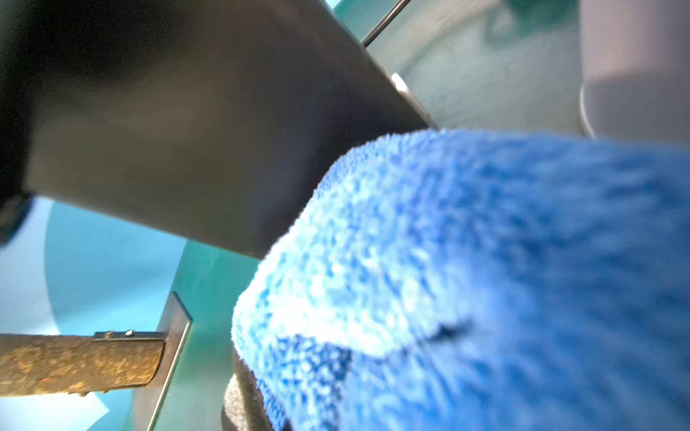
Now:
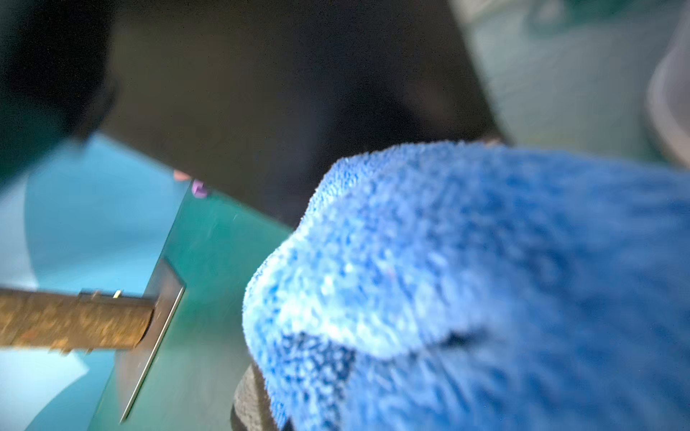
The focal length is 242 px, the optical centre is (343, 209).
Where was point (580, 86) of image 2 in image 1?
[531, 94]
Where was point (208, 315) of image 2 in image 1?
[212, 348]
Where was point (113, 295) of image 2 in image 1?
[126, 333]
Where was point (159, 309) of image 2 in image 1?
[169, 344]
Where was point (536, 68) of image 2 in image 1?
[491, 80]
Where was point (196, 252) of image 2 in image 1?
[200, 284]
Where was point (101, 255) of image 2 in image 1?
[114, 296]
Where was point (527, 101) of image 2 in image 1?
[485, 113]
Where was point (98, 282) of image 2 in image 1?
[110, 326]
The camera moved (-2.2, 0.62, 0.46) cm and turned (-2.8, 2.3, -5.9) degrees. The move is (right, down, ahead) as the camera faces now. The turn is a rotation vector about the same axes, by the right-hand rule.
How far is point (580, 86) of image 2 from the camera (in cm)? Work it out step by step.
Match in image 1: (531, 94)
Lens distortion: small, but non-square pixels can throw off triangulation
Depth: about 12.2 cm
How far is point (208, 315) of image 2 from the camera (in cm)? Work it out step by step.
Match in image 1: (212, 348)
Lens distortion: small, but non-square pixels can throw off triangulation
Depth: about 26.0 cm
